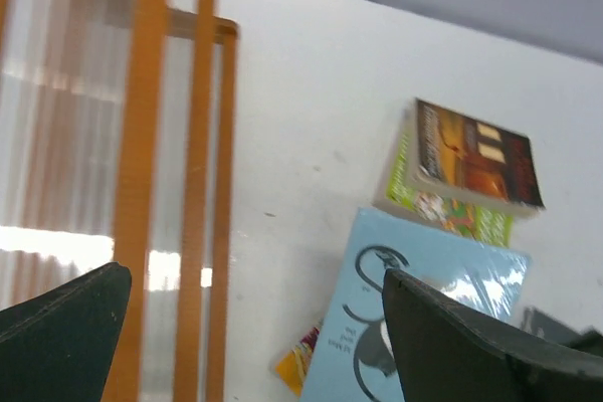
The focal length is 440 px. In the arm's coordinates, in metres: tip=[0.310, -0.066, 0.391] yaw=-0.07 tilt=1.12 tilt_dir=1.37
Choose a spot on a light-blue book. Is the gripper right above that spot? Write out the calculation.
Light-blue book: pixel (352, 401)
Going straight down, the gripper lands at: (196, 303)
Gap right in the picture: about 0.152 m
Gap up in the picture: about -0.088 m
Picture right, in the arm's axes = (cos(yaw), sin(yaw)) = (cos(-0.07), sin(-0.07)) = (0.998, -0.070)
Picture up, in the arm's axes = (-sin(yaw), cos(yaw)) = (0.070, 0.998)
Move = gap right * picture right + gap up * picture up = 0.152 * (0.998, -0.070) + (-0.088) * (0.070, 0.998) = (0.146, -0.098) m
Goal = tip + move = (0.310, -0.066) + (0.146, -0.098) = (0.456, -0.164) m
Distance to move = sqrt(0.146^2 + (-0.098)^2) = 0.176 m
Lined up (within 0.02 m)? 0.176 >= 0.02, so no
